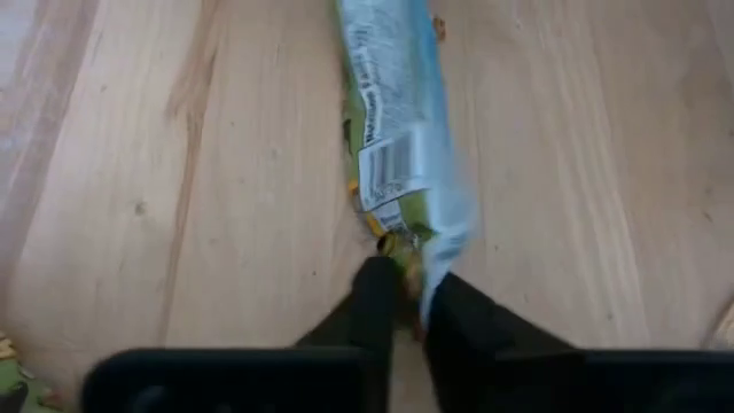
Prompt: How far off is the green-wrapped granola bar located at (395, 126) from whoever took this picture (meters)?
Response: Roughly 0.106 metres

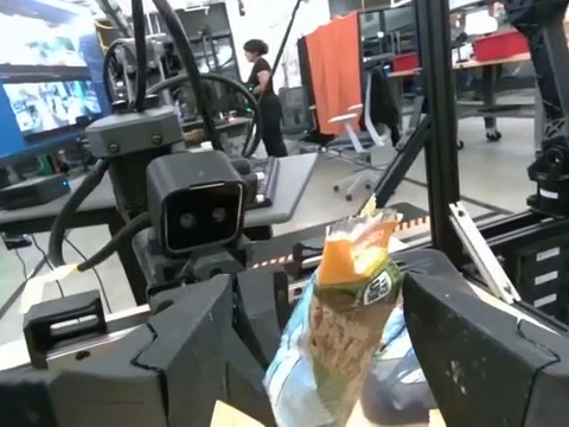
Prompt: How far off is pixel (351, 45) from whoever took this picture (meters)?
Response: Roughly 3.607 metres

